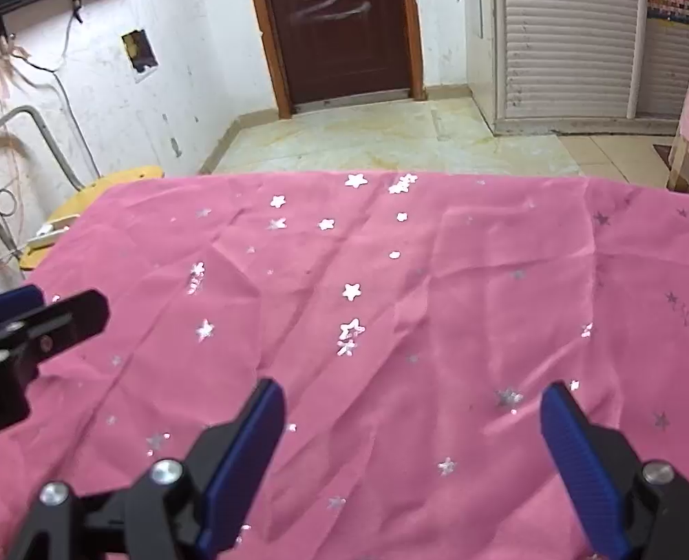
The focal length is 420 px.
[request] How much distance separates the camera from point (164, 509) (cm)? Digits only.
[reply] 7
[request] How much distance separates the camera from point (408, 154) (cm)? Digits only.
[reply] 189
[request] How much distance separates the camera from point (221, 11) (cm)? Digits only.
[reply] 206
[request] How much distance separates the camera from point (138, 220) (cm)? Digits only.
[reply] 35
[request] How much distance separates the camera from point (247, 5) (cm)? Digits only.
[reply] 205
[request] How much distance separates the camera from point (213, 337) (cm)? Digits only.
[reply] 23
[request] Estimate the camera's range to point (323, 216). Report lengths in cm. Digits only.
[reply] 29
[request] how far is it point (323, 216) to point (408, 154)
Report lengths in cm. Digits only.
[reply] 171
